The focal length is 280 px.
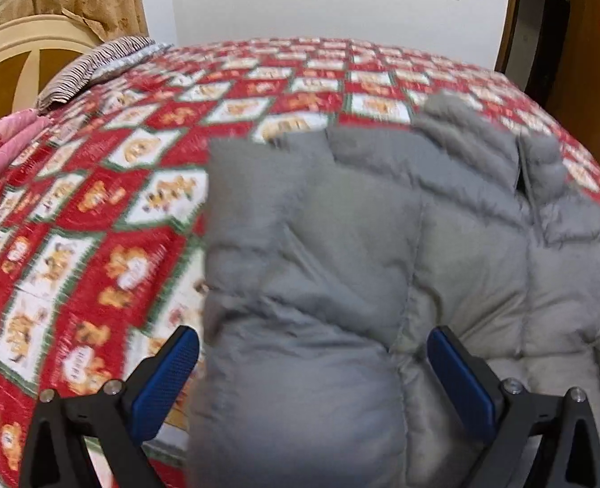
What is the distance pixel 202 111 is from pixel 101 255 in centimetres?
26.1

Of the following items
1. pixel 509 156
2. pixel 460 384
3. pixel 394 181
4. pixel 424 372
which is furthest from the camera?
pixel 509 156

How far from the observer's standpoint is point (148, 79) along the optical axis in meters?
0.546

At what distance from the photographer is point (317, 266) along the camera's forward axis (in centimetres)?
11.2

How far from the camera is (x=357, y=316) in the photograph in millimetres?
103

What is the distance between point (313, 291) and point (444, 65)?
933mm

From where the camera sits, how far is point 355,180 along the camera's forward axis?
0.144m

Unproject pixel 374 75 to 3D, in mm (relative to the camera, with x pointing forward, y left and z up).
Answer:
(450, -143, 330)

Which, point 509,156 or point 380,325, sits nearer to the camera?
point 380,325

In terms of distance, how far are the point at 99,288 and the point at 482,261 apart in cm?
25.9

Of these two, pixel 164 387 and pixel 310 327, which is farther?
pixel 310 327

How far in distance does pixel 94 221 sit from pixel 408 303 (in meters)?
0.274

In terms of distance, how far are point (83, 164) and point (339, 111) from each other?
343 mm

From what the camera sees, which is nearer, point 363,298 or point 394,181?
point 363,298

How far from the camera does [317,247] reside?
11.8 centimetres

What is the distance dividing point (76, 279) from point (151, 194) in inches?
4.20

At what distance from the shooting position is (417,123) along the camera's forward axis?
0.738 feet

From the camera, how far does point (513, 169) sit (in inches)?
7.39

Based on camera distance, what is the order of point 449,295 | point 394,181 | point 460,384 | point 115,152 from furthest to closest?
1. point 115,152
2. point 394,181
3. point 449,295
4. point 460,384

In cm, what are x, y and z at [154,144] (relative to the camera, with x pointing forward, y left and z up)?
(29.4, 18.4, 12.5)

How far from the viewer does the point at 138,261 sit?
17.7 cm

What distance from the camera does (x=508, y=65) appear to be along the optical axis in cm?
222.3

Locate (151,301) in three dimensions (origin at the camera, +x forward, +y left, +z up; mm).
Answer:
(154, 95, -36)
